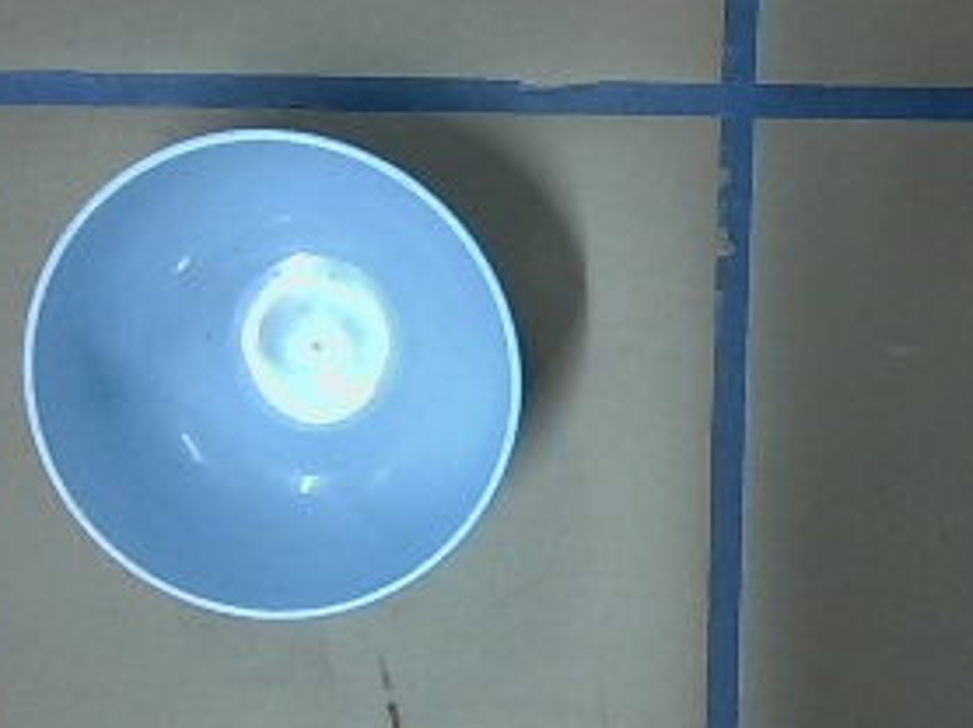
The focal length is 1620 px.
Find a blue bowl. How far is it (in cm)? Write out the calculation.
Position in the image: (271, 341)
Edges: (26, 374), (519, 374)
Apparent size = 519 - 26 = 493 px
Real size ≈ 13.5 cm
Depth = focal length · real size / apparent size = 1620 · 13.5 / 493 = 44.4 cm
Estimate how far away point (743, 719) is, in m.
0.51
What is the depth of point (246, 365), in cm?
49.2
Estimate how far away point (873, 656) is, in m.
0.51
